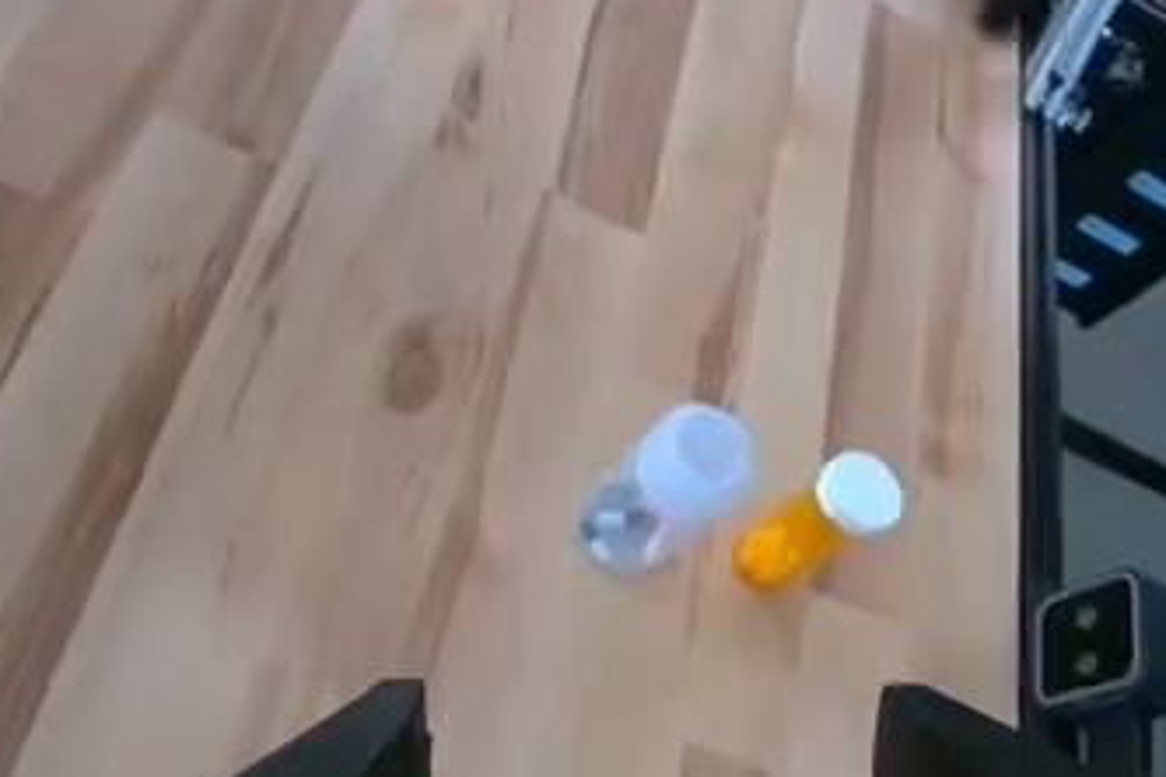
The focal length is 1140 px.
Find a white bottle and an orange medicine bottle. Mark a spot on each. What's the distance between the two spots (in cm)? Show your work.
White bottle: pixel (677, 481), depth ≈ 33.2 cm
Orange medicine bottle: pixel (849, 509), depth ≈ 34.7 cm
Offset across the image ≈ 5.5 cm
Depth offset = 34.7 - 33.2 = 1.5 cm
Distance = √(offset across the image² + depth offset²) = √(5.5² + 1.5²) = 5.7 cm
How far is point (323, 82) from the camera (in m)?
0.410
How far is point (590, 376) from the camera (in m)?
0.406
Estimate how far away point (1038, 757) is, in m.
0.088
